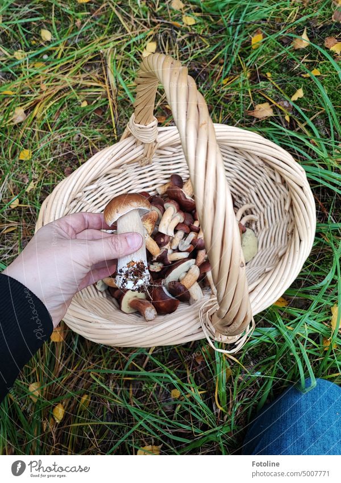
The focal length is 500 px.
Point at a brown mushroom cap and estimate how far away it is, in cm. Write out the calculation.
Location: (124, 206)
Opposite edges: (104, 214), (146, 198)
Size in pixels = √((146 - 104)² + (214 - 198)²) = 45 px
Actual size ≈ 5.7 cm
Distance = focal length · actual size / size in pixels = 500 · 5.7 / 45 = 63.3 cm
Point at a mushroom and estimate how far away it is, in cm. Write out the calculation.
Location: (130, 223)
Opposite edges: (125, 193), (134, 289)
Size in pixels = √((134 - 125)² + (289 - 193)²) = 96 px
Actual size ≈ 12.5 cm
Distance = focal length · actual size / size in pixels = 500 · 12.5 / 96 = 65.1 cm
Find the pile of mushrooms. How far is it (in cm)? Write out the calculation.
Location: (159, 251)
Opposite edges: (154, 318), (173, 174)
Size in pixels = √((173 - 154)² + (318 - 174)²) = 145 px
Actual size ≈ 20.7 cm
Distance = focal length · actual size / size in pixels = 500 · 20.7 / 145 = 71.4 cm
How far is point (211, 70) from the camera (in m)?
0.904
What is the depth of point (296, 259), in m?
0.667
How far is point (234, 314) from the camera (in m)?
0.504
